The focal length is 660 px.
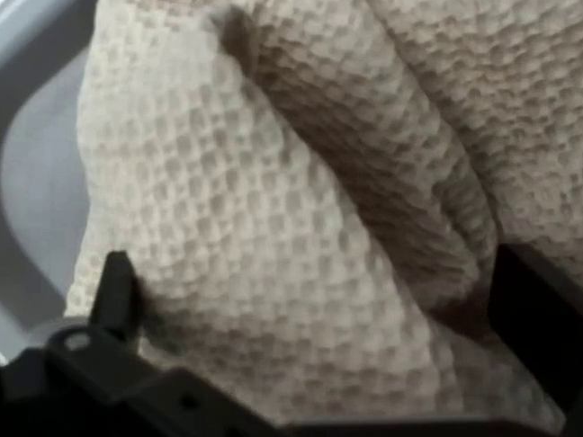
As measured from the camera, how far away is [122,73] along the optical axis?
0.136 m

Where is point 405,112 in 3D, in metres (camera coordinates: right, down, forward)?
(0.025, -0.023, 0.150)

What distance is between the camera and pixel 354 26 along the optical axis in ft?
0.488

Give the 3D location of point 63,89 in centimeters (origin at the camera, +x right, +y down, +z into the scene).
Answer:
(-6.3, -3.6, 17.5)

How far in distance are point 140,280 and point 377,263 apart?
0.156 ft

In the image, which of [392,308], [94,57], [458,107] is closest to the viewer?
[392,308]

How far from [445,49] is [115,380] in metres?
0.107

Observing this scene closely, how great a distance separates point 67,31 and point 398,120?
86 mm

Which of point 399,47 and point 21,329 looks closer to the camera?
point 399,47

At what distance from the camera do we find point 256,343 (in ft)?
0.414

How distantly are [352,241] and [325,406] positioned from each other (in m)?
0.031

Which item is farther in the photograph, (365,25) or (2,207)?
(2,207)

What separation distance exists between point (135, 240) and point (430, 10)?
8.5 cm

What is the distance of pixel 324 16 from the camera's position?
151 millimetres

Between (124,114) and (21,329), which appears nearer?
(124,114)

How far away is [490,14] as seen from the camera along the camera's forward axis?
0.151m

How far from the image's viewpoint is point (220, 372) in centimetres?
13.2

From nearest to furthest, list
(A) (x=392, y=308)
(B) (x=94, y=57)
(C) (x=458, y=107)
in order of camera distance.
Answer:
(A) (x=392, y=308) → (B) (x=94, y=57) → (C) (x=458, y=107)

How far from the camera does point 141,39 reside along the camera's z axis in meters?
0.137

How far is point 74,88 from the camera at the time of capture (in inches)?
6.88

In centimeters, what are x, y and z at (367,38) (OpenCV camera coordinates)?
(1.6, -4.0, 14.9)

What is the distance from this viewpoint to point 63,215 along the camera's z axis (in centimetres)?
18.7

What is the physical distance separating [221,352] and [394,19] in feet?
0.286
